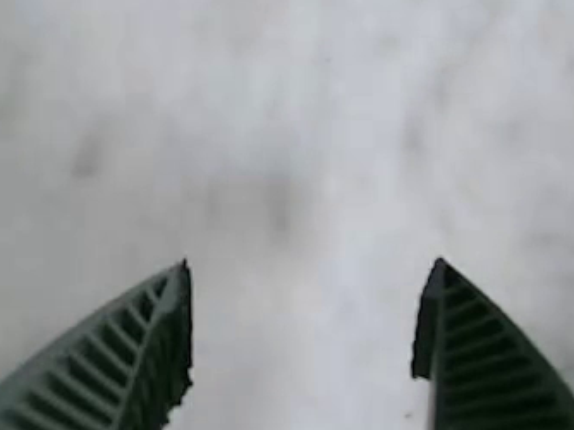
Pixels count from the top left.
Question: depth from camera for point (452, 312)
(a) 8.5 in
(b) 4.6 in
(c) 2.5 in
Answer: (b)

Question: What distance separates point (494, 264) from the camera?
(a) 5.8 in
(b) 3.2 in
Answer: (a)

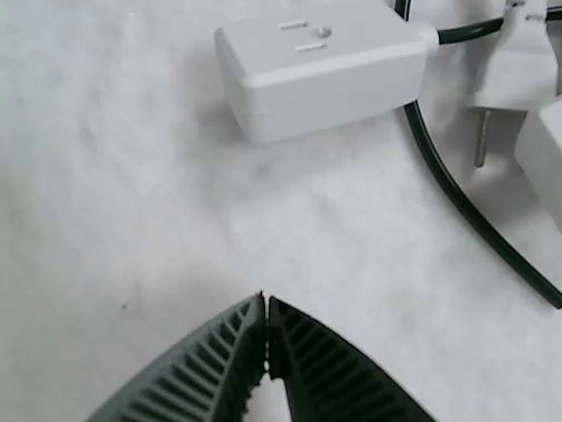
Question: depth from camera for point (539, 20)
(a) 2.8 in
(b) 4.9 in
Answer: (b)

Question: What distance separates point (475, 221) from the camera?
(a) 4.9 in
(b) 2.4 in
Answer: (a)

